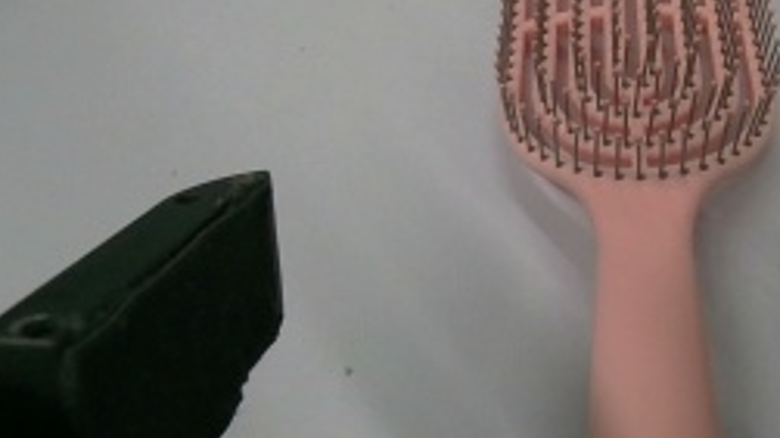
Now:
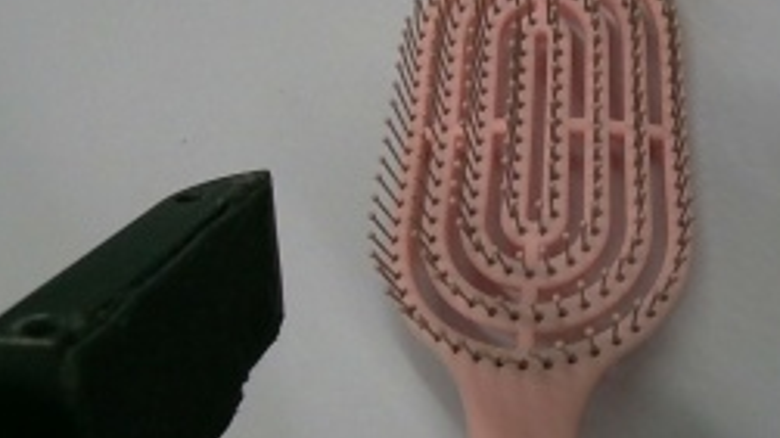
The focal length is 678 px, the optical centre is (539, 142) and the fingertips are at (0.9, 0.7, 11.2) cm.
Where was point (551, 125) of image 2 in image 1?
[643, 10]
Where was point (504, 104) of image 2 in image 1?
out of view
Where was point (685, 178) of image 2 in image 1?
[766, 46]
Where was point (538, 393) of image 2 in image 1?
[657, 196]
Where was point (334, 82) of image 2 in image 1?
out of view
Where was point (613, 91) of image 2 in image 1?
out of view
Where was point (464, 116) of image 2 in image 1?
[563, 7]
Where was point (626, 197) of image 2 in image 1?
[714, 61]
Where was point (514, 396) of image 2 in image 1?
[636, 200]
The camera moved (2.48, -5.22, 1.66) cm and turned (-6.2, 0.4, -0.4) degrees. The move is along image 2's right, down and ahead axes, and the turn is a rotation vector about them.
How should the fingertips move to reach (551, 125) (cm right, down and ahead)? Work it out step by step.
Match in image 1: (643, 10)
Lens distortion: small
Without the rotation = (643, 10) rotated by (6.2, -0.4, 0.4) degrees = (642, -67)
Shift in y = -67 - 125 = -192 px
Pixels from centre = -67 - 142 = -209 px
Depth = (focal length * move down - pixels from centre * move ahead) / shift = (678 * (-5.22) - (-209) * 1.66) / (-192) = (-3539.16 - (-346.94)) / (-192) = -3192.22 / (-192) = 16.6 cm
Right of the camera = (x - centre x) * depth / focal length = (551 - 539) * 16.6 / 678 = 0.3 cm
Down from the camera = (y - centre y) * depth / focal length = (125 - 142) * 16.6 / 678 = -0.4 cm
Offset = (right, down, depth) - fingertips = (0.3, -0.4, 16.6) - (0.9, 0.7, 11.2) = (-0.6, -1.1, 5.4) cm
Between the fingers? no
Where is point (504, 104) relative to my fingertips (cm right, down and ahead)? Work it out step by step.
Match in image 1: out of view, so can't triangulate
Depth ~ 17.0 cm
Right of the camera = (x - centre x) * depth / focal length = (504 - 539) * 17.0 / 678 = -0.9 cm
Down from the camera = (y - centre y) * depth / focal length = (104 - 142) * 17.0 / 678 = -1.0 cm
Offset = (right, down, depth) - fingertips = (-0.9, -1.0, 17.0) - (0.9, 0.7, 11.2) = (-1.8, -1.7, 5.8) cm
Between the fingers? no
